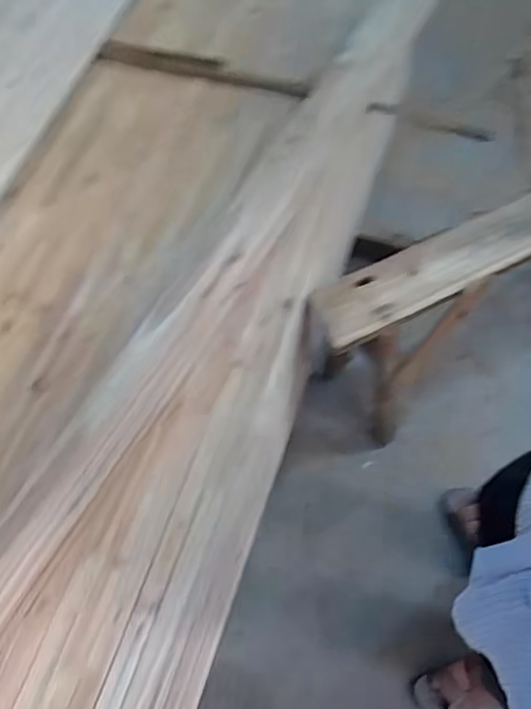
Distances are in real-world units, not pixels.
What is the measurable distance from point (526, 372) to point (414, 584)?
69.7cm

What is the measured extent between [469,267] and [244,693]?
1019mm

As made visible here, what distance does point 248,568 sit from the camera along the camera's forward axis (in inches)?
51.68

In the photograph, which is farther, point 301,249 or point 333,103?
point 301,249

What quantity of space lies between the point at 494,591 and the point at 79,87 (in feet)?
5.041

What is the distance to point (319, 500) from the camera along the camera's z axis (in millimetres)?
1437

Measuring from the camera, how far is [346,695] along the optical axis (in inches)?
47.57

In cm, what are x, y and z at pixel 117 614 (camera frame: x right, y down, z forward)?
(-23.6, 42.2, 97.5)

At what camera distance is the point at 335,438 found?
5.046 feet

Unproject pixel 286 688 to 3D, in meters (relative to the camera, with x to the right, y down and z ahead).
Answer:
(0.044, 0.701, 1.212)

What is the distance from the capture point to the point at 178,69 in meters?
1.666

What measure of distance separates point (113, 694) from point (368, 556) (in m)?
0.635

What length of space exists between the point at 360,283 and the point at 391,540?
0.594m

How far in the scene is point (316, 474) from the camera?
1478 mm

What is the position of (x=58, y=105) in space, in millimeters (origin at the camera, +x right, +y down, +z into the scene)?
(-488, -589, 1583)

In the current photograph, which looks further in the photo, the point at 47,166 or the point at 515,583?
the point at 47,166

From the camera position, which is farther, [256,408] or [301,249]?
[301,249]

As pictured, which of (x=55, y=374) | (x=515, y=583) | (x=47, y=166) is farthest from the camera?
(x=47, y=166)

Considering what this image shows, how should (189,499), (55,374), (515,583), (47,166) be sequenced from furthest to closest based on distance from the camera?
(47,166), (55,374), (189,499), (515,583)

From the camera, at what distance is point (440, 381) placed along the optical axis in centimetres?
163.1

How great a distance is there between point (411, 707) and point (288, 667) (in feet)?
0.905

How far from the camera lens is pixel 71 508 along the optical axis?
1027 millimetres

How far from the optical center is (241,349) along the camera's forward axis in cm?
120.6
